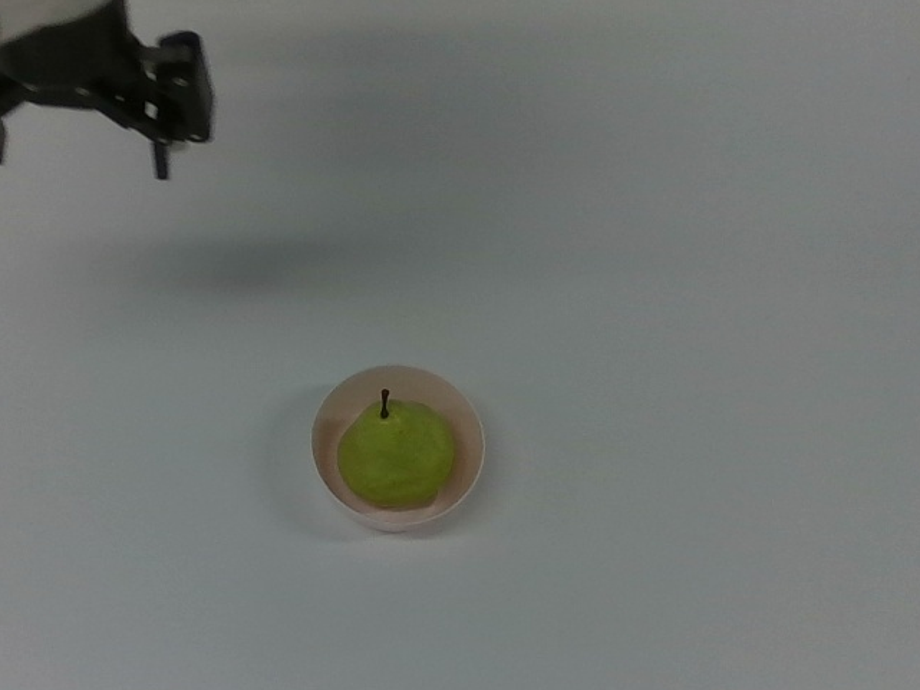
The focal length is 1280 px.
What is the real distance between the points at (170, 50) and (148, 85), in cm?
4.1
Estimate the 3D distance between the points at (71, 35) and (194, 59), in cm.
8.5
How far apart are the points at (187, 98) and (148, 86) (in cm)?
3.7
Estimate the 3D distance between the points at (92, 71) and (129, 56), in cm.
3.1
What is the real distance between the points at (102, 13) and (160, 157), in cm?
13.1
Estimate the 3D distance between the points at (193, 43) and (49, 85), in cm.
8.0
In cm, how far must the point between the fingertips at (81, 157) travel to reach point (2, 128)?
4.6
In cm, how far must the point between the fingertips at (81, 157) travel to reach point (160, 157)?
5.5
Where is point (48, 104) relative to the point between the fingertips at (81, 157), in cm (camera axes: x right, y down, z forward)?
-0.5, -1.4, -6.5
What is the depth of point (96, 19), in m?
0.580
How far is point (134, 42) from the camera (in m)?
0.640
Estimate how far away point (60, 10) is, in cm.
55.2
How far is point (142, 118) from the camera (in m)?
0.668
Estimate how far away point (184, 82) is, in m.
0.638
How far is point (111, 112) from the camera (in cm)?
65.8
